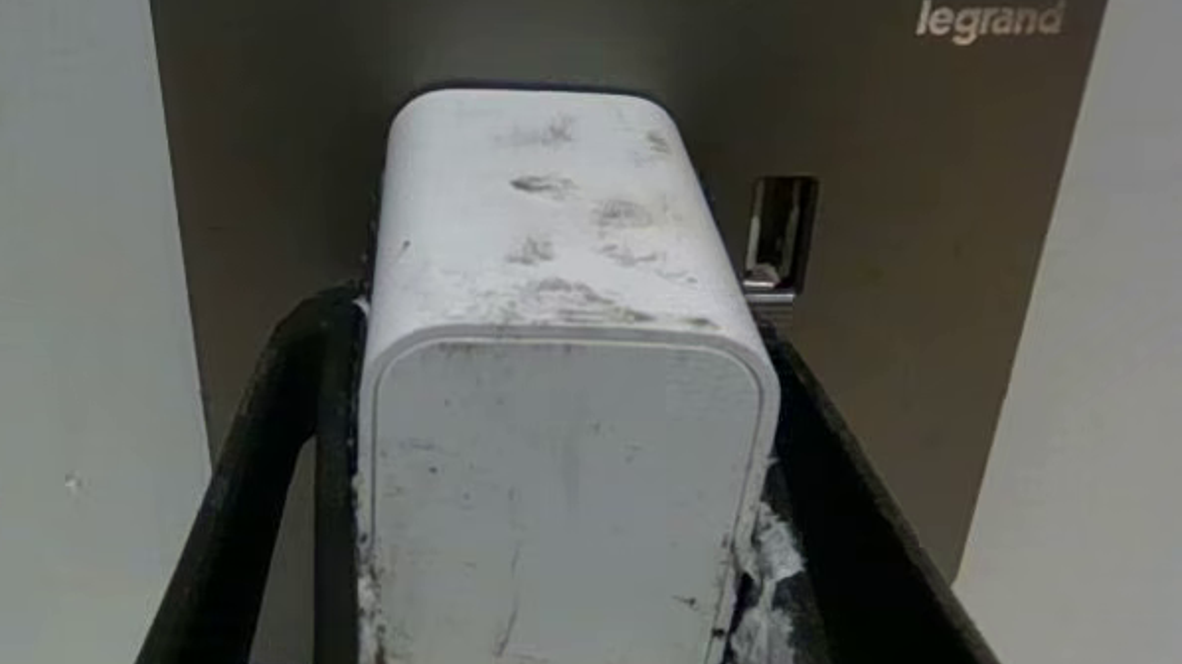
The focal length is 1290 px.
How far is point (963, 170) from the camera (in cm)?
11.8
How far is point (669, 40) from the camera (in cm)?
11.4
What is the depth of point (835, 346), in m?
0.128
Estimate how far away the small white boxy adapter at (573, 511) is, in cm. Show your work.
True span: about 2.9 cm
Edge pixels: (360, 506), (751, 517)
Span in pixels = sqrt((751 - 360)^2 + (517 - 506)^2) = 391 px
Depth = focal length * true span / span in pixels = 1290 * 2.9 / 391 = 9.6 cm
